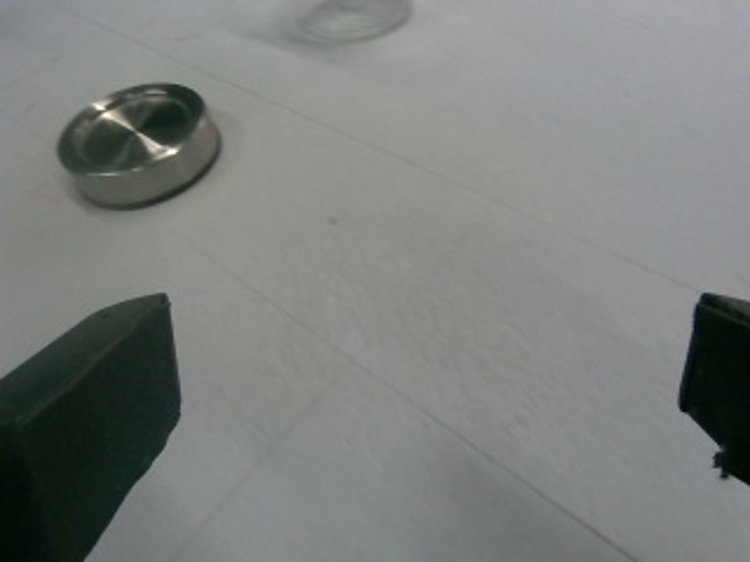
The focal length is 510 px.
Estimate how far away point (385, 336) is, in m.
0.183
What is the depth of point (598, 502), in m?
0.145
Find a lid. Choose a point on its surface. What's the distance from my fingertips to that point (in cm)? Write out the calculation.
Where the fingertips would meet: pixel (421, 310), depth ≈ 11.2 cm
Lid: pixel (139, 141), depth ≈ 23.7 cm
Forward = object depth − fingertip depth = 23.7 − 11.2 = 12.5 cm
Right of the fingertips ≈ -12.2 cm
Down from the fingertips ≈ -7.1 cm
Total distance = √(forward² + right² + down²) = √(12.5² + (-12.2)² + (-7.1)²) = 18.9 cm
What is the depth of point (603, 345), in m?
0.173
